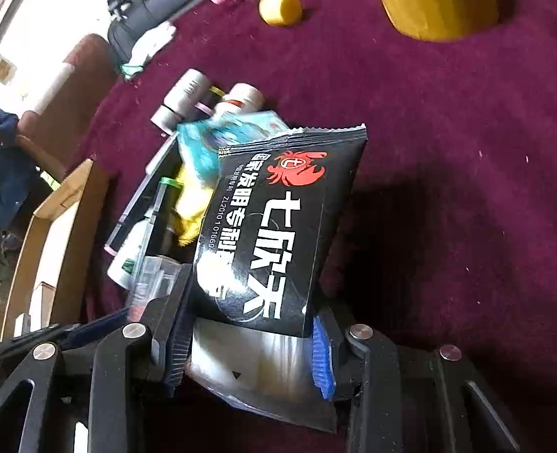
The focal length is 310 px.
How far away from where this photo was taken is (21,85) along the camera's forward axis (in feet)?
5.661

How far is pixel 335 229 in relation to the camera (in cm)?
10.3

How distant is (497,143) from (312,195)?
0.121 m

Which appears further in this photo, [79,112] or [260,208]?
[79,112]

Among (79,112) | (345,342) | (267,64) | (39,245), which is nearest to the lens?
(345,342)

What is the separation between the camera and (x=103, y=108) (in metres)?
0.592

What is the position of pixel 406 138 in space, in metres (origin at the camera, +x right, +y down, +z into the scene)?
(0.079, -0.052, 0.172)

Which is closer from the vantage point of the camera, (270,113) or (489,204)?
(489,204)

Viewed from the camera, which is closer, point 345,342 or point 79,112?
point 345,342

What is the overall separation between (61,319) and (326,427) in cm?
27.0

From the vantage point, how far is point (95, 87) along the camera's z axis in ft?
4.858

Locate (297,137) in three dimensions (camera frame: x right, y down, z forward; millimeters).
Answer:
(8, -38, 128)

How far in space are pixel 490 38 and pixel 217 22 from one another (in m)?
0.460

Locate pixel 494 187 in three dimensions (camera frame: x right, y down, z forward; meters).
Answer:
(0.113, -0.017, 0.130)

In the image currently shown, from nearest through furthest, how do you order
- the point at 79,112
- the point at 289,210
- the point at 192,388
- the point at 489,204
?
the point at 289,210 → the point at 489,204 → the point at 192,388 → the point at 79,112

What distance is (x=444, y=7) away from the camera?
16.0cm

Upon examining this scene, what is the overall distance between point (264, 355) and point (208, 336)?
2.1 centimetres

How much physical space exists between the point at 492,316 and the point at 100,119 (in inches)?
28.34

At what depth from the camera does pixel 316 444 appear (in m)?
0.122

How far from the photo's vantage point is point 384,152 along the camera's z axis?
0.581 feet

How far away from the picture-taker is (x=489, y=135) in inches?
5.55

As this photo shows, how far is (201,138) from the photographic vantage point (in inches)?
7.48

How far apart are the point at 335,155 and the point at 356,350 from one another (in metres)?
0.072
